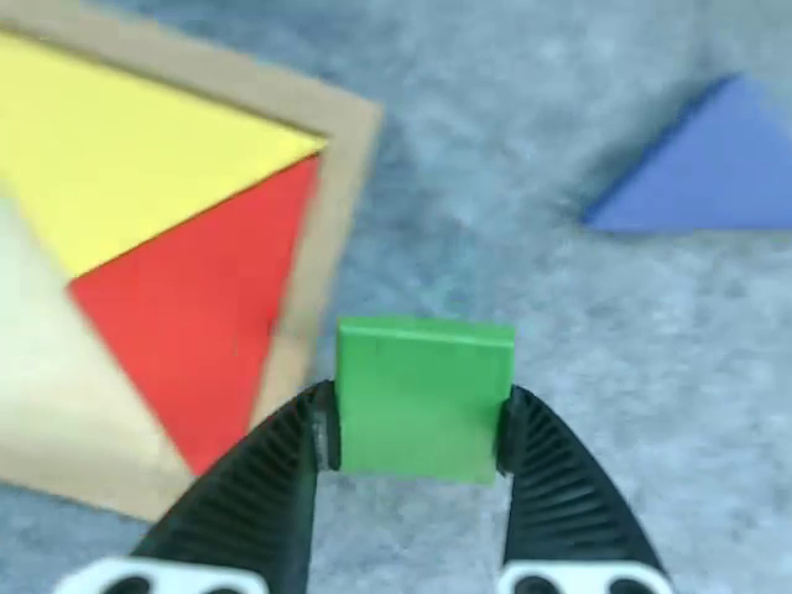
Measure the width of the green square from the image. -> The green square measures 3.4 centimeters across.
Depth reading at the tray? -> Relative to the camera, the tray sits at a depth of 12.3 centimeters.
